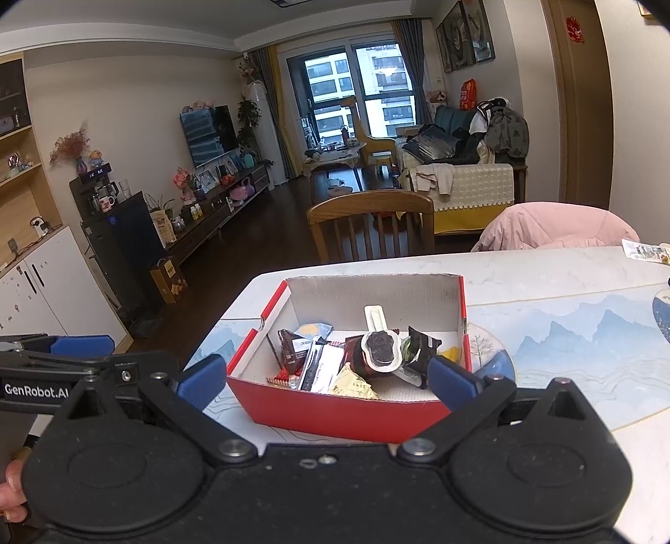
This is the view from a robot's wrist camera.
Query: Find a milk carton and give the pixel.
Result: Not in view.
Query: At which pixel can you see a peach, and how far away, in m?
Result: Not in the image.
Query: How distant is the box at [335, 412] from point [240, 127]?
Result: ~4.7 meters.
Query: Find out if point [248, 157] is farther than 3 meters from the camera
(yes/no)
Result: Yes.
